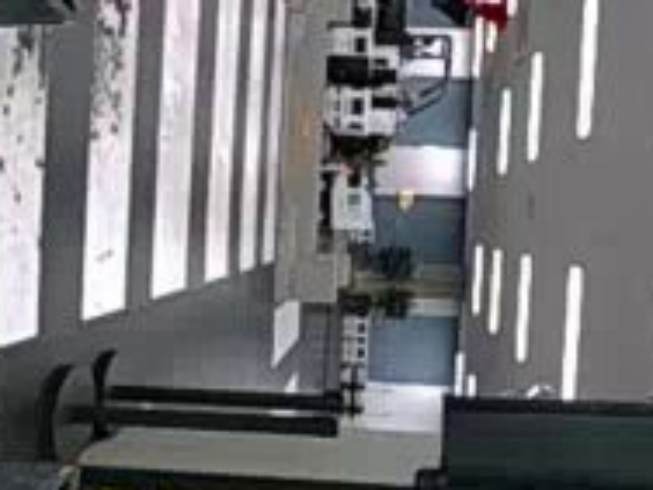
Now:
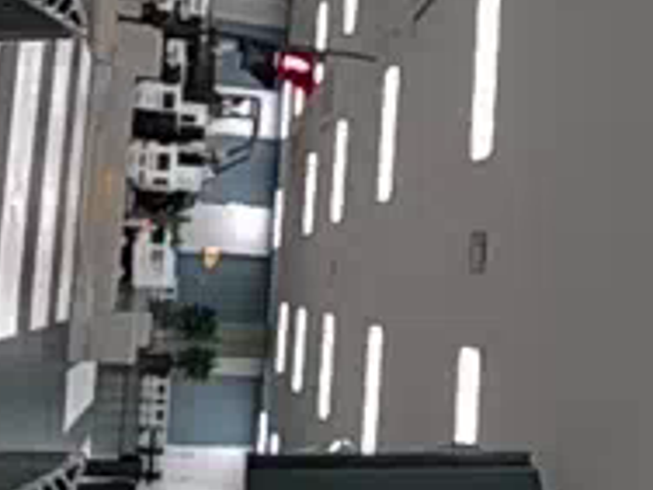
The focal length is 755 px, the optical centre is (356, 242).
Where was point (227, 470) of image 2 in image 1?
[427, 409]
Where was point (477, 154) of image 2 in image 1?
out of view
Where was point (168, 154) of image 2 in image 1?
[362, 98]
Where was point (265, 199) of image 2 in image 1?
[459, 140]
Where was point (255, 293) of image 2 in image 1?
[451, 234]
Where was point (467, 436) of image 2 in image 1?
out of view
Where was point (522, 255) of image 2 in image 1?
out of view
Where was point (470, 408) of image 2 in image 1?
out of view
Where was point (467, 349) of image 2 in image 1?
out of view
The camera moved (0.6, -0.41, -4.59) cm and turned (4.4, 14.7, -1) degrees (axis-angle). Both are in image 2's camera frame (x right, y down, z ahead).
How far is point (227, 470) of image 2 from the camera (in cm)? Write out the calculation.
In image 1: (427, 409)
Lens distortion: small
With the camera's turn undone = (427, 409) rotated by (-4.4, -14.7, 1) degrees = (228, 473)
Shift in y = 473 - 470 = 3 px, too small to triangulate
Depth ≈ 1143.5 cm
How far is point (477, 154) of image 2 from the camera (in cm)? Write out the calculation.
In image 1: out of view, so can't triangulate
Depth ≈ 460.2 cm
